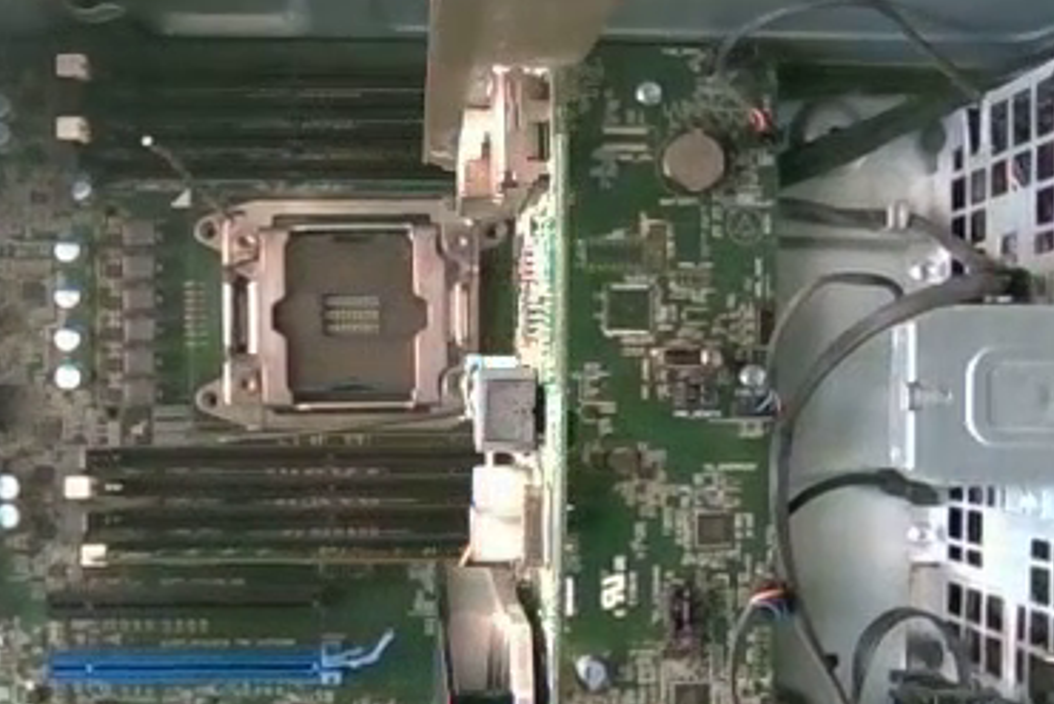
Is the breadth of the CPU socket seen at [354, 292] smaller than 6 inches?
=> yes
How far is the CPU socket seen at [354, 292] to the silver bracket seen at [1012, 391]? Use inches. Roughly is fine.
=> around 8 inches
At what distance from the camera does the CPU socket seen at [354, 292] appear? Use inches. Roughly is fine.
=> around 15 inches
Depth reading at the silver bracket seen at [1012, 391]? Use inches. Roughly is fine.
=> around 12 inches
